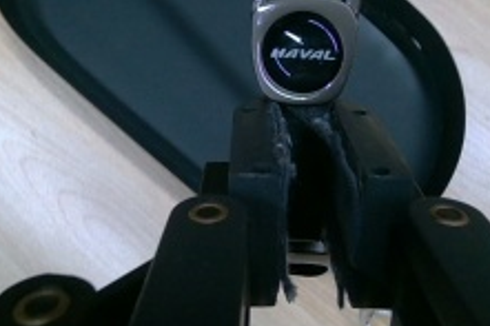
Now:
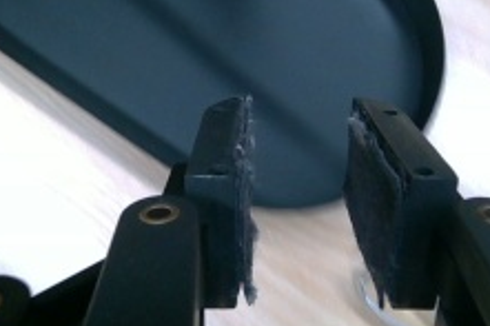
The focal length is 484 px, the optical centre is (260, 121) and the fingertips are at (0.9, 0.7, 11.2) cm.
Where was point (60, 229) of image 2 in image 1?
[109, 243]
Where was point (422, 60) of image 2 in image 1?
[443, 124]
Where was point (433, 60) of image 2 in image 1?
[453, 126]
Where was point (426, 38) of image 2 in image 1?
[448, 104]
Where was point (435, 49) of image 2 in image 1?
[456, 116]
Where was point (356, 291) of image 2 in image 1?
[361, 324]
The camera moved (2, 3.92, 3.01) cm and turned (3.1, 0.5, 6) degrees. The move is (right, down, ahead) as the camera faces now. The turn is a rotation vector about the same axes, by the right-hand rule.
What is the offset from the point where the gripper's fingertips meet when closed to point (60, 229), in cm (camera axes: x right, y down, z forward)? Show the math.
Same point in image 1: (109, 243)
Lens distortion: small
Without the rotation = (109, 243) rotated by (-3.1, -0.5, -6) degrees = (117, 287)
Disparity in y = 287 − 229 = 58 px
Pixels from centre = 287 − 121 = 166 px
Depth = (focal length × move down − pixels from centre × move ahead) / disparity = (484 × 3.92 − 166 × 3.01) / 58 = (1897.28 − 499.66) / 58 = 1397.62 / 58 = 24.1 cm
Right of the camera = (x − centre x) × depth / focal length = (60 − 260) × 24.1 / 484 = -10.0 cm
Down from the camera = (y − centre y) × depth / focal length = (229 − 121) × 24.1 / 484 = 5.4 cm
Offset = (right, down, depth) − fingertips = (-10.0, 5.4, 24.1) − (0.9, 0.7, 11.2) = (-10.9, 4.7, 12.9) cm
Would the fingertips close on that exact spot? no
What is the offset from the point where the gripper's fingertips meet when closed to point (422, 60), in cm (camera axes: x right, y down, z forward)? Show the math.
Same point in image 1: (443, 124)
Lens distortion: small
Without the rotation = (443, 124) rotated by (-3.1, -0.5, -6) degrees = (439, 131)
Disparity in y = 131 − 60 = 71 px
Pixels from centre = 131 − 121 = 10 px
Depth = (focal length × move down − pixels from centre × move ahead) / disparity = (484 × 3.92 − 10 × 3.01) / 71 = (1897.28 − 30.1) / 71 = 1867.18 / 71 = 26.3 cm
Right of the camera = (x − centre x) × depth / focal length = (422 − 260) × 26.3 / 484 = 8.8 cm
Down from the camera = (y − centre y) × depth / focal length = (60 − 121) × 26.3 / 484 = -3.3 cm
Offset = (right, down, depth) − fingertips = (8.8, -3.3, 26.3) − (0.9, 0.7, 11.2) = (7.9, -4.0, 15.1) cm
Would the fingertips close on that exact spot? no
